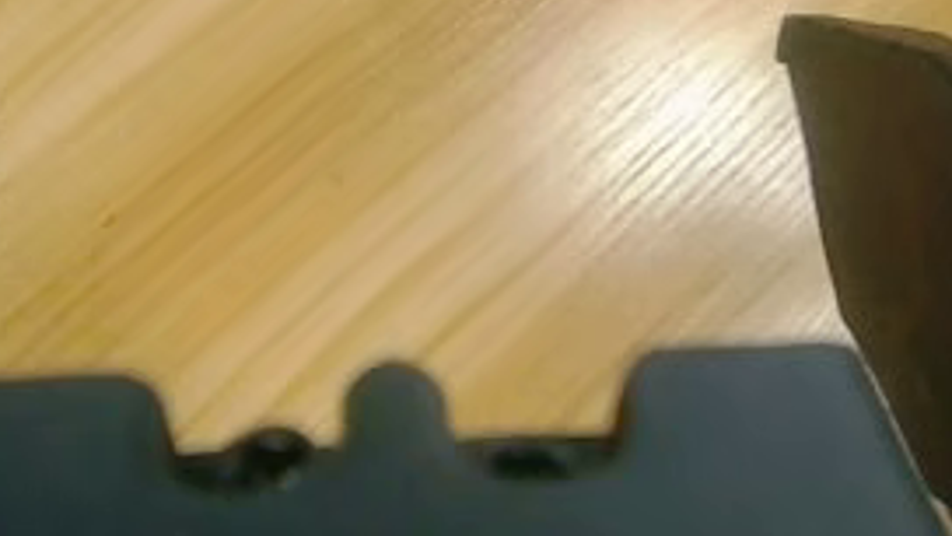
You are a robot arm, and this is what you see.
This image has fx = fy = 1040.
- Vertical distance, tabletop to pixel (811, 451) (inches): 9.6
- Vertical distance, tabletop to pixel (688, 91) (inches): 0.0
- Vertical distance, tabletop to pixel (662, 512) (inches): 9.7
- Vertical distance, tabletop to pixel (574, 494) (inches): 9.7
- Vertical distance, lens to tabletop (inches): 11.8
